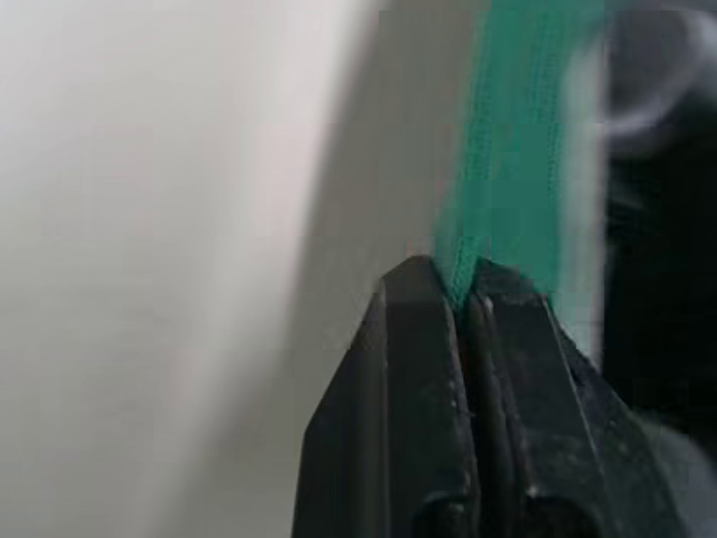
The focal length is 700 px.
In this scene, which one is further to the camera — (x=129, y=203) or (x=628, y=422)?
(x=129, y=203)

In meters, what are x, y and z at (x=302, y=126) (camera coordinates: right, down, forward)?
(-0.013, -0.032, 0.156)

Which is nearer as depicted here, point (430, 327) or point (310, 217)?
point (430, 327)

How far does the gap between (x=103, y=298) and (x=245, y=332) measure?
27 mm

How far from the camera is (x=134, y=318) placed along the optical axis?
0.433 feet

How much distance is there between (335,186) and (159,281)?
1.68 inches

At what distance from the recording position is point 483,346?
0.070m

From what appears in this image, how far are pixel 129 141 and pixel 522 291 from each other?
0.098 m

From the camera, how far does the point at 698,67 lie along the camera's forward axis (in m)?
0.351

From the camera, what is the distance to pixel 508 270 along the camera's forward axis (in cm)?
8.0

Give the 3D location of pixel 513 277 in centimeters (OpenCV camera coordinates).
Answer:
(1.8, 0.1, 7.9)

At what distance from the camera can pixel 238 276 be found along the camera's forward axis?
0.141m

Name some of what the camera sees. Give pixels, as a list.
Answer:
- green fabric (529,104)

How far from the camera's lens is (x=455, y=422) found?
0.063 m

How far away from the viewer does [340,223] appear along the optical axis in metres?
0.150

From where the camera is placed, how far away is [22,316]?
12.7 centimetres

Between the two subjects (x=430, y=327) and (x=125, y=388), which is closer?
(x=430, y=327)

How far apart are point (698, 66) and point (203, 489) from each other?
0.338m
